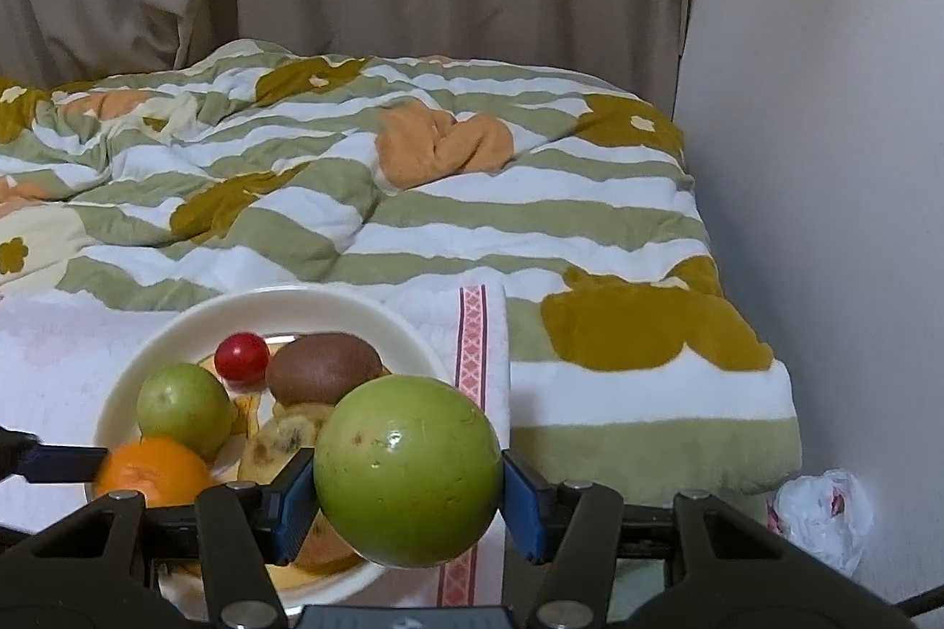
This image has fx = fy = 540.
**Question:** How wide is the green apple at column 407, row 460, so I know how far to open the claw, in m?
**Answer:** 0.043 m

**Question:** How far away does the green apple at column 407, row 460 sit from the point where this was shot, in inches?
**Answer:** 4.4 in

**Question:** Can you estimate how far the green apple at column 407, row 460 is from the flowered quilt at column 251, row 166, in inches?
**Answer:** 31.8 in

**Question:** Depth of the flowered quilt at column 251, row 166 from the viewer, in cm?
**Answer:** 82.2 cm

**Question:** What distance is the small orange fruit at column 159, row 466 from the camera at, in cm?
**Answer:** 22.3 cm

